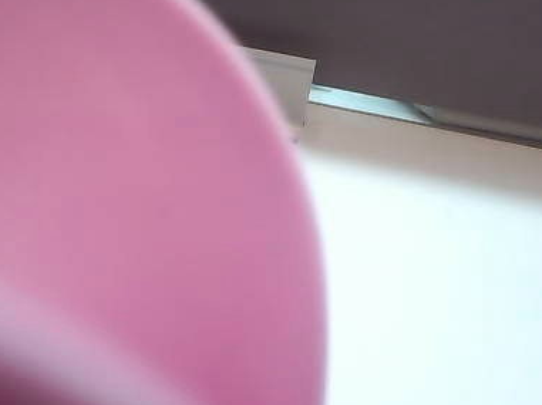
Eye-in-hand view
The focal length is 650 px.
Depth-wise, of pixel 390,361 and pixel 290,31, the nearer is pixel 390,361.
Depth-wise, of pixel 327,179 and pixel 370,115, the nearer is pixel 327,179.
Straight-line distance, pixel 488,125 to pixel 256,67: 21.1 cm.
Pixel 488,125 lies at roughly 58.4 cm from the camera.
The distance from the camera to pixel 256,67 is 54.7 cm.
